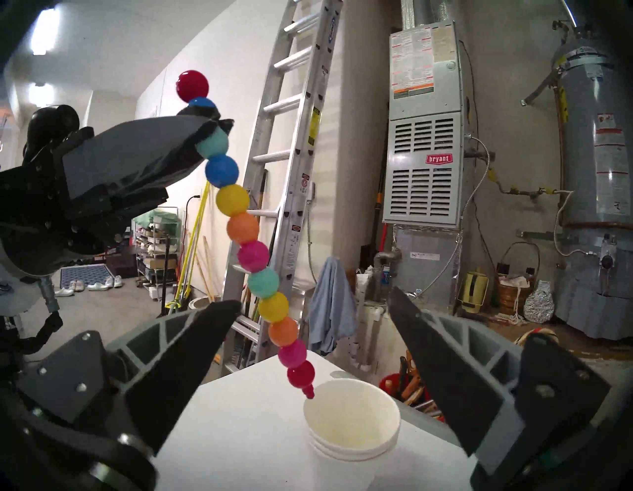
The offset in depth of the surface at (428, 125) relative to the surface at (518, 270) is -0.257m.
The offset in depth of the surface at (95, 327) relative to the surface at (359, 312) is 0.524m.
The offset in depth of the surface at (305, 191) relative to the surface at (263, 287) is 1.053m.
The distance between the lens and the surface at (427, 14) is 1.030m.
